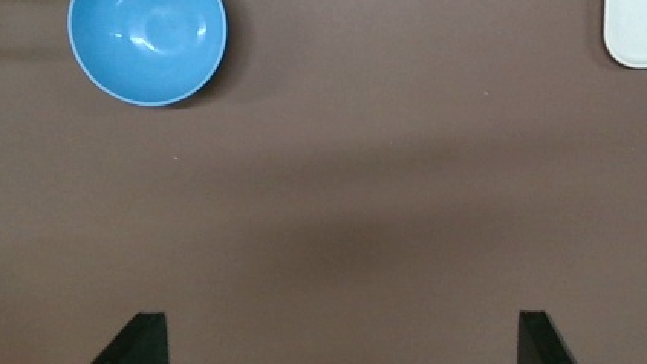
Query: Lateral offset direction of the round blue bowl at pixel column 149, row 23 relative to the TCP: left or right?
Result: left
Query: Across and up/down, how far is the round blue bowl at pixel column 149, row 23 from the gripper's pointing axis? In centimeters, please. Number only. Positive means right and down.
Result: [-20.2, -9.8]
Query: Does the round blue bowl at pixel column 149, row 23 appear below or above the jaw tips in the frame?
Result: above
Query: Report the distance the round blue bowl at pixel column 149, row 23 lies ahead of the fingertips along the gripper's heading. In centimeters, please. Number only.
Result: 38.2
